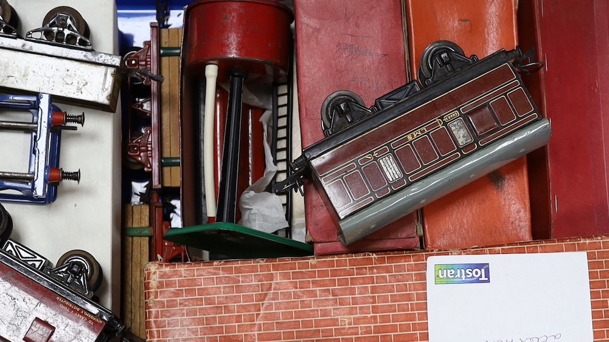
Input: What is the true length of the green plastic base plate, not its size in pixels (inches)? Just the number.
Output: 4.1
